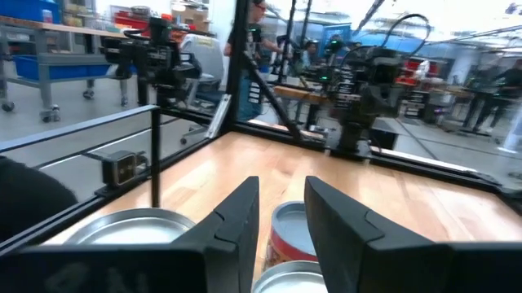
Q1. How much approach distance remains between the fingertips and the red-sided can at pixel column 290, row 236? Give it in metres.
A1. approximately 0.053 m

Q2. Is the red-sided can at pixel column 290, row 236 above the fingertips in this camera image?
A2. no

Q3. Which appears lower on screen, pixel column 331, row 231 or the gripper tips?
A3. pixel column 331, row 231

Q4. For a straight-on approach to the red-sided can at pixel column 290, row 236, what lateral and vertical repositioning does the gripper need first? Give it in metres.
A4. 0.009 m to the right, 0.066 m down

